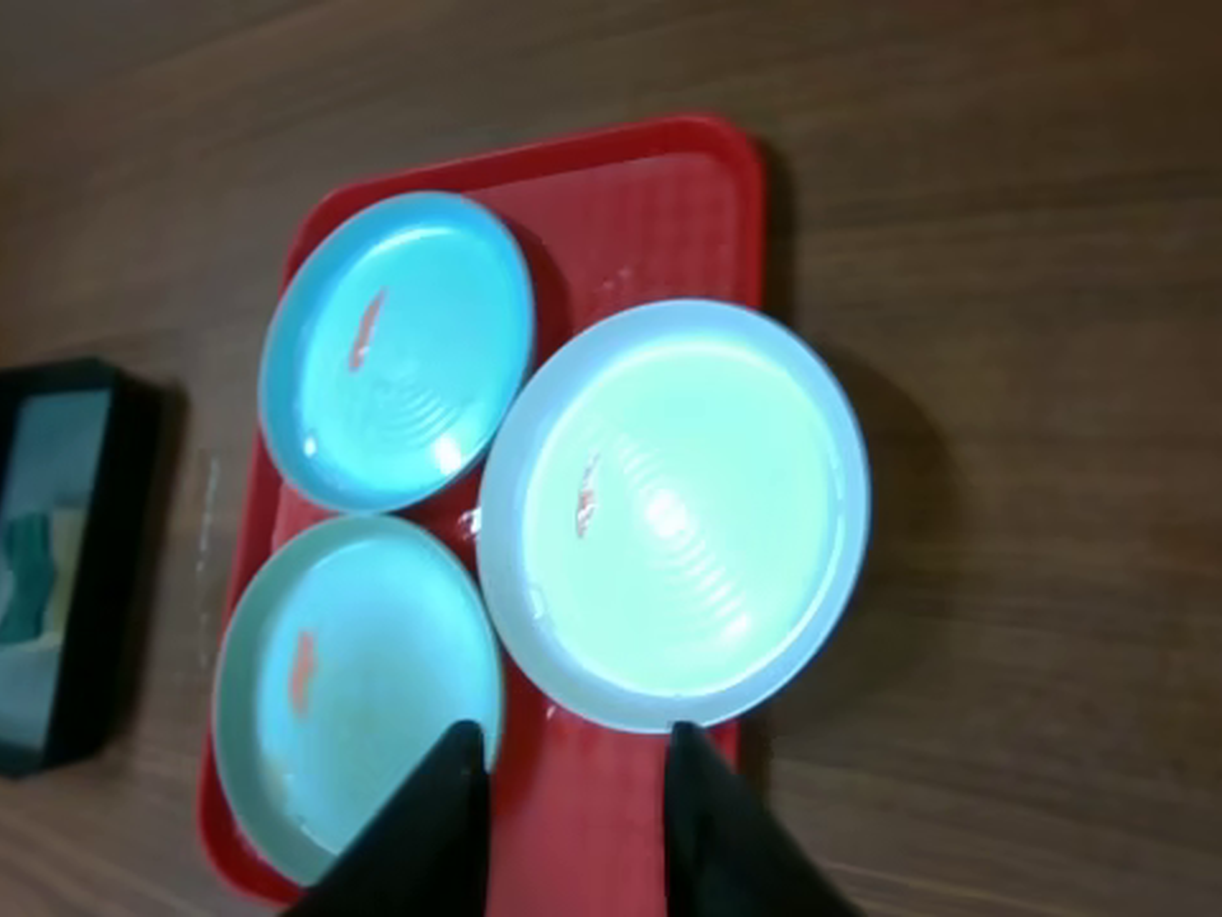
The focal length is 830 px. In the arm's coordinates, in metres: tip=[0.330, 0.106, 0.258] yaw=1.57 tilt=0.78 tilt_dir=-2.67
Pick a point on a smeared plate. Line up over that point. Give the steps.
Smeared plate: pixel (670, 546)
Spot straight below the gripper: (855, 694)
Offset right in the image ≈ -0.074 m
Offset up in the image ≈ 0.062 m
Image right, in the arm's axes = (cos(yaw), sin(yaw)) = (cos(1.57), sin(1.57)) = (0.001, 1.000)
Image up, in the arm's axes = (-sin(yaw), cos(yaw)) = (-1.000, 0.001)
Move = offset right × image right + offset up × image up = -0.074 × (0.001, 1.000) + 0.062 × (-1.000, 0.001) = (-0.062, -0.074) m
Target = tip + move = (0.330, 0.106) + (-0.062, -0.074) = (0.268, 0.032) m
Length of the move = √((-0.062)² + (-0.074)²) = 0.097 m
Lined up before moving (within 0.02 m)? 0.097 ≥ 0.02, so no
